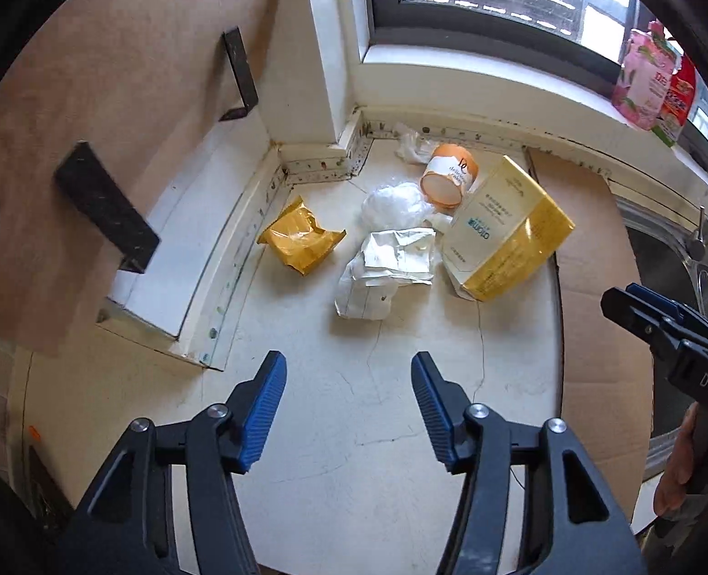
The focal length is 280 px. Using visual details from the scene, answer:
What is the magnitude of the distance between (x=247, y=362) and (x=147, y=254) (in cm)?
15.0

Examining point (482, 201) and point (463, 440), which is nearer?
point (463, 440)

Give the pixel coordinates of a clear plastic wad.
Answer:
(394, 207)

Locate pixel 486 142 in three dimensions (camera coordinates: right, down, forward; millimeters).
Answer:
(203, -220, 352)

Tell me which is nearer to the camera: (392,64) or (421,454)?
(421,454)

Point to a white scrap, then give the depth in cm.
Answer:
(412, 143), 34.5 cm

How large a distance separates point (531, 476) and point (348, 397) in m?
0.178

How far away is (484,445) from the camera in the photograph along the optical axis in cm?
6.0

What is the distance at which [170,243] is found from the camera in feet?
0.643

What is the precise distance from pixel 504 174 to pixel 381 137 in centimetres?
22.6

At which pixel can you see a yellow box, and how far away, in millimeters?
[507,236], 210 millimeters

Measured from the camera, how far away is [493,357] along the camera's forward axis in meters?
0.224

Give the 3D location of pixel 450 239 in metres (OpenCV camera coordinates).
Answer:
(0.089, -0.044, 0.245)

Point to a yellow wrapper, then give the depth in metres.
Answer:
[303, 239], 0.278 metres

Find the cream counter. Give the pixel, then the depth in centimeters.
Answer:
(339,450), 20.3 centimeters

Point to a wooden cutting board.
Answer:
(98, 132)

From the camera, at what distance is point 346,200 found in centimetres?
32.1

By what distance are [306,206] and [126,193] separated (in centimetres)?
23.0

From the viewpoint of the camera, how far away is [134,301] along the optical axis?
16.4 cm

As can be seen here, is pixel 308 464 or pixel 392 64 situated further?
pixel 392 64

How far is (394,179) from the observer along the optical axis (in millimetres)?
330

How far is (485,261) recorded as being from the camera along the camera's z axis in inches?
8.72

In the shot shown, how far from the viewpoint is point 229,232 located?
268 mm
